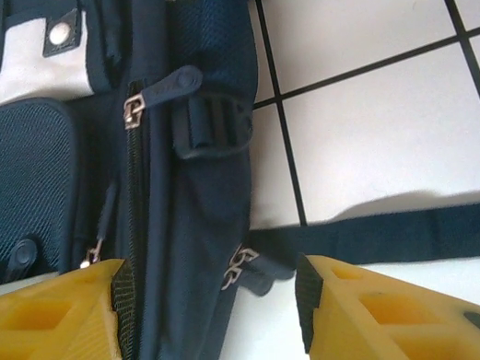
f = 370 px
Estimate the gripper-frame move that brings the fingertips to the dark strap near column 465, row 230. right: 0.117 metres, then down: 0.037 metres, then forward: 0.062 metres
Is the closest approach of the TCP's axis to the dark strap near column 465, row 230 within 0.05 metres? no
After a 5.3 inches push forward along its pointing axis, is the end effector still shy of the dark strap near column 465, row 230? no
